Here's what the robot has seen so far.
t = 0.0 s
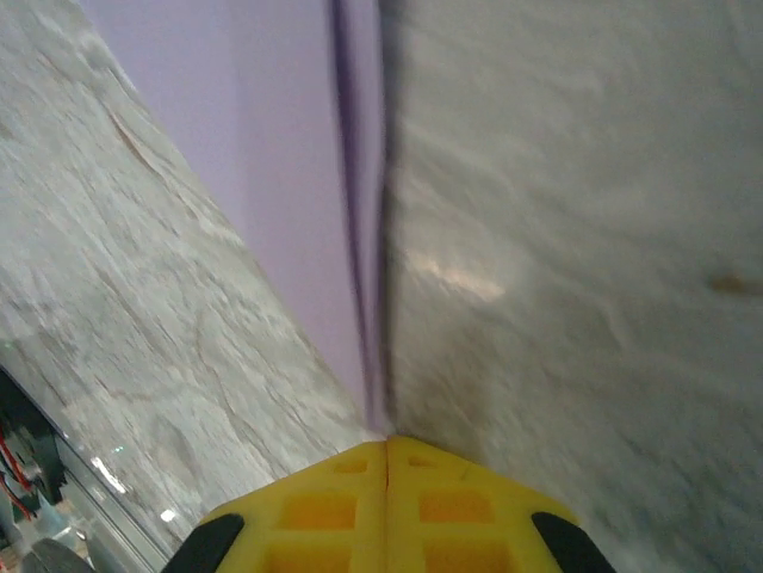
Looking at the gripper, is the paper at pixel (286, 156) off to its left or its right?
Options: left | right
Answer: left
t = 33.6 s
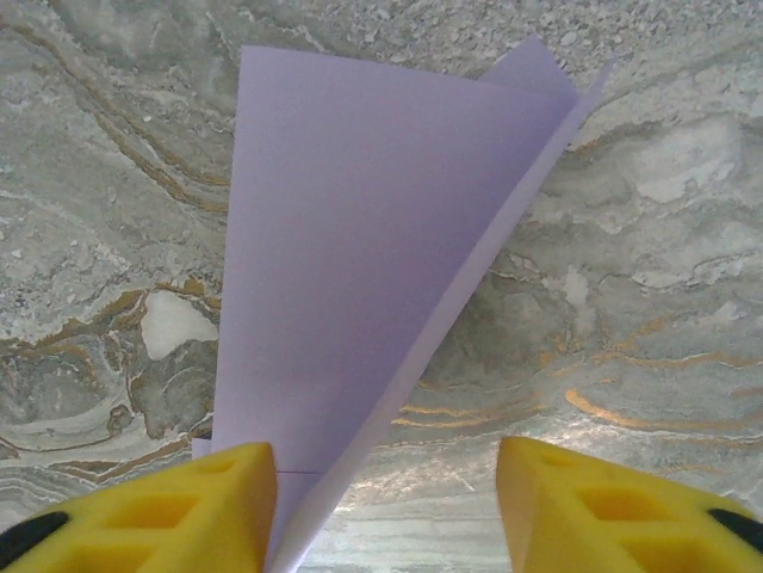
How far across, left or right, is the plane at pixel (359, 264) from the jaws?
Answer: 7 mm left
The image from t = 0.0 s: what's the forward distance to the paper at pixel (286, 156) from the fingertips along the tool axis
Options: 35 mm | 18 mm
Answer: 18 mm
